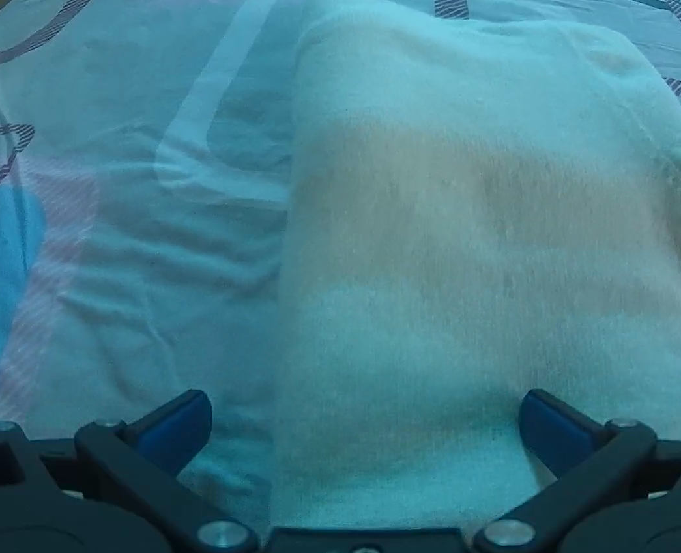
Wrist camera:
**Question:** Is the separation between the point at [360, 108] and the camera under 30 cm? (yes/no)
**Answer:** yes

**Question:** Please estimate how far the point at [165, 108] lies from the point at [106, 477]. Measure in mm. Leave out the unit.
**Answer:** 230

